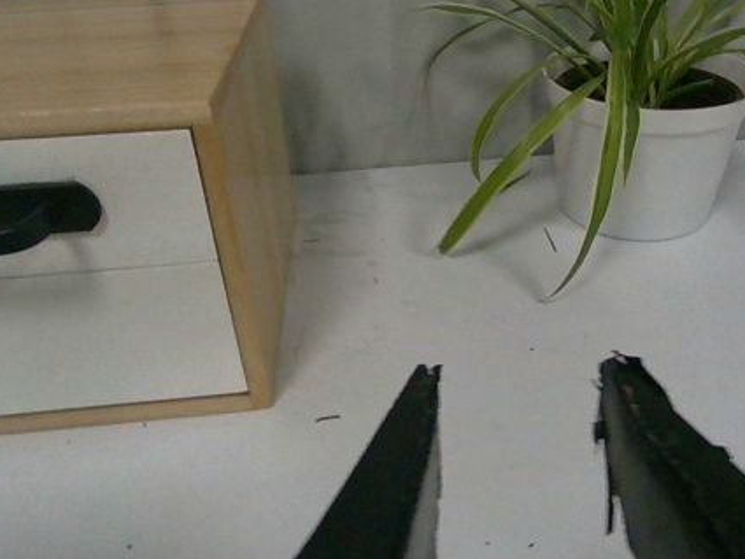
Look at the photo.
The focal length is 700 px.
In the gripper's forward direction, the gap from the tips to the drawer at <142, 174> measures 24 centimeters.
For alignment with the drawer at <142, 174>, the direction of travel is left.
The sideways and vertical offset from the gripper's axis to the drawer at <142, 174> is 16 centimeters left and 9 centimeters down.
